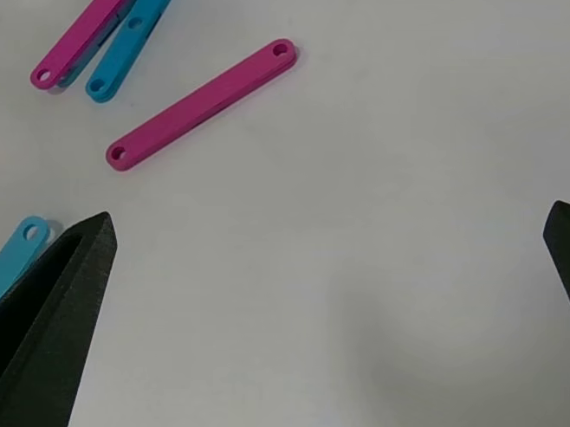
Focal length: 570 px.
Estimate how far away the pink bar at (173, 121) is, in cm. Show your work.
Real size ≈ 12.7 cm
Edges: (108, 163), (294, 46)
Size in the image = √((294 − 108)² + (163 − 46)²) = 220 px
Distance from the camera = focal length × real size / size in the image = 570 × 12.7 / 220 = 32.9 cm
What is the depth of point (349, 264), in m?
0.279
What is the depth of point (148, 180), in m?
0.324
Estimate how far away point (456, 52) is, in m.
0.313
